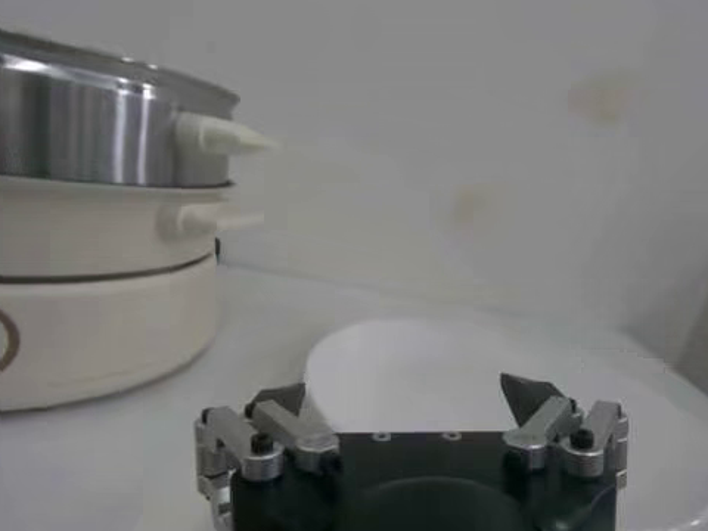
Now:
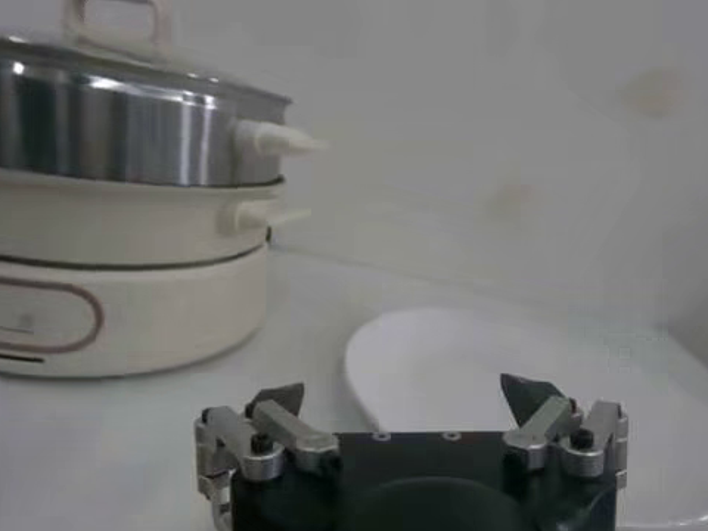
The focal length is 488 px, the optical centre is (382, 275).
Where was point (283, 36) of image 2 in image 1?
[230, 41]
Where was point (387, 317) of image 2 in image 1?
[349, 330]
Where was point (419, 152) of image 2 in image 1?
[375, 160]
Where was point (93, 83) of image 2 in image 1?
[6, 63]
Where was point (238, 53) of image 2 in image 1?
[181, 58]
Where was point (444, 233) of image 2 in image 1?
[403, 243]
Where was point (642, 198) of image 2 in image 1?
[597, 204]
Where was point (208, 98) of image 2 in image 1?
[146, 86]
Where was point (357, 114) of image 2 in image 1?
[310, 122]
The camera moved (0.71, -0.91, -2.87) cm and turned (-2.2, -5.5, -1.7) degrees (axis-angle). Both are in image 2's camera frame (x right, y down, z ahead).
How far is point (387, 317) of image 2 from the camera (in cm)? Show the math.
Match in image 1: (349, 330)
Lens distortion: small
With the camera's turn undone = (349, 330) rotated by (2.2, 5.5, 1.7) degrees = (395, 311)
Parallax in x = 395 - 387 = 8 px, too small to triangulate
Estimated depth ≈ 49.2 cm
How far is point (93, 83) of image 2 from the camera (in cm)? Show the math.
Match in image 1: (6, 63)
Lens distortion: small
With the camera's turn undone = (6, 63) rotated by (2.2, 5.5, 1.7) degrees = (76, 45)
Parallax in y = 45 - 83 = -38 px
Pixels from centre = 45 - 275 = -230 px
Depth = (focal length · move down - pixels from centre · move ahead) / parallax = (488 · (-0.91) - (-230) · (-2.87)) / (-38) = (-444.08 - 660.1) / (-38) = -1104.18 / (-38) = 29.1 cm
